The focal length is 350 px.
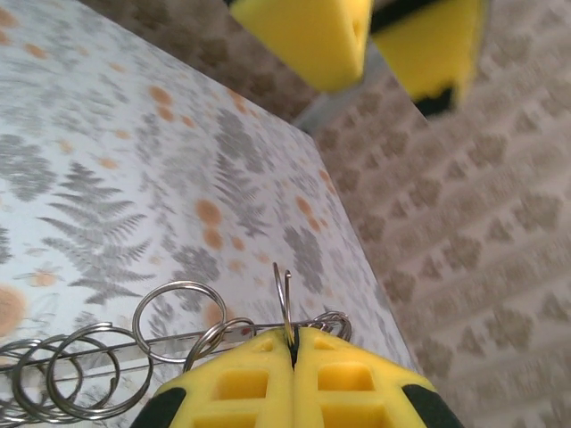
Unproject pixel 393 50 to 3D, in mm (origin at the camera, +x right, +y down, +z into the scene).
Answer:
(58, -89, 189)

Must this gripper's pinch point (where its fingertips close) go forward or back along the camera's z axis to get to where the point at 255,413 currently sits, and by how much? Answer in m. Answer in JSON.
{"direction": "back", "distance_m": 0.036}

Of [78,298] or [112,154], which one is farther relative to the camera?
[112,154]

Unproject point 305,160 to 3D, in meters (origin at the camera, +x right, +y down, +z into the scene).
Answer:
(0.039, -0.119, 0.785)

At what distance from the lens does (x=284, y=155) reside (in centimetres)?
72.3

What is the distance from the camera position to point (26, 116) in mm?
346

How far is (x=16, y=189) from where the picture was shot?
0.976ft

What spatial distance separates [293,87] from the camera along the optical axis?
0.869 m

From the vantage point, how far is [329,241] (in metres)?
0.644

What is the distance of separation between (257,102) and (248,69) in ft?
0.316

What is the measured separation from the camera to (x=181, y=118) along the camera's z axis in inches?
21.22

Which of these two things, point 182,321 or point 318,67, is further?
point 182,321

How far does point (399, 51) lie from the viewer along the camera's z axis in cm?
18.8

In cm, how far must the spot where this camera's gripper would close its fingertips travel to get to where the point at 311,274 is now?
45.4

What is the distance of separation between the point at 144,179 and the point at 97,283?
149 mm

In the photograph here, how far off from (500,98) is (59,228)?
72.7cm

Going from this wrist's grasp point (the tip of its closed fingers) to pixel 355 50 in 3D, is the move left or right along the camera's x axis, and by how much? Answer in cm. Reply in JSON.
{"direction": "right", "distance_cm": 1.8}

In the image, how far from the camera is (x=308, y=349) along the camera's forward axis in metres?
0.077

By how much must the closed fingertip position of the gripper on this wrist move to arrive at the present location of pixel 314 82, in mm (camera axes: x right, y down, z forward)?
(7, -75, 12)

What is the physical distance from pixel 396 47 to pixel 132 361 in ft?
0.978

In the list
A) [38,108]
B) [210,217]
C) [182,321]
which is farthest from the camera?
[210,217]

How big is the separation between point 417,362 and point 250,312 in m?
0.398

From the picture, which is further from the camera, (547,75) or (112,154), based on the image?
(547,75)

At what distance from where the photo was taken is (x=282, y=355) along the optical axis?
74 mm

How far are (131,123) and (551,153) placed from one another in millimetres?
651

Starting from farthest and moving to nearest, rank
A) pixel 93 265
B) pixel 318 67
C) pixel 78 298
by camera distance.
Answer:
pixel 93 265, pixel 78 298, pixel 318 67

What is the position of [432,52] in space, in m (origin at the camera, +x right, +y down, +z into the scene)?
(0.075, -0.084, 0.179)
